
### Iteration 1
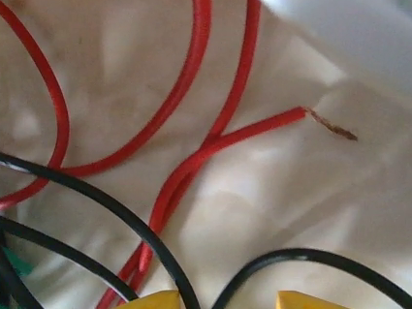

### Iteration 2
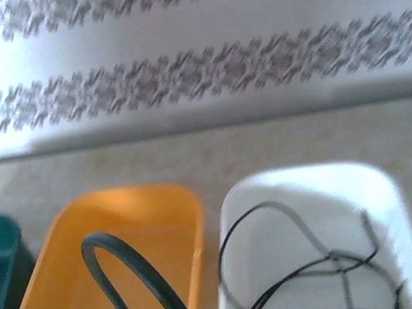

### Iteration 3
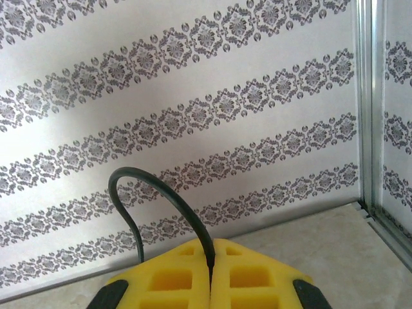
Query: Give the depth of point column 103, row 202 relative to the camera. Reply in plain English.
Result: Approximately 61.5cm.
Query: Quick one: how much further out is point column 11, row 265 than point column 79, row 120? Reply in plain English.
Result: Depth difference is 17.4cm.
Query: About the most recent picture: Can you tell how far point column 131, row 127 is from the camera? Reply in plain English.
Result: Roughly 53.2cm from the viewpoint.
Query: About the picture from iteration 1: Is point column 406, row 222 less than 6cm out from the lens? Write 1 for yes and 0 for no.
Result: 0
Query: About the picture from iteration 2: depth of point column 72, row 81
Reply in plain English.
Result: Depth: 59.1cm.
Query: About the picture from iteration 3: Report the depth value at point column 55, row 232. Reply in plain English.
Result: That's 64.9cm.
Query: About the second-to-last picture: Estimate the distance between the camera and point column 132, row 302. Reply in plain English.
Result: It's about 43.4cm away.
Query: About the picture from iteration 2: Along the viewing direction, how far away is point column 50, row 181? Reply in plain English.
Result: Depth: 60.2cm.
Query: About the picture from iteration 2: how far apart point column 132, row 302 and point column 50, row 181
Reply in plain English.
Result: 24.8cm
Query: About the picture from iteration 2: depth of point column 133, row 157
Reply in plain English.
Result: 60.3cm or so.
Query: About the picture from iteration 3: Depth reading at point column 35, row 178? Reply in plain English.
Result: Somewhere near 57.2cm.
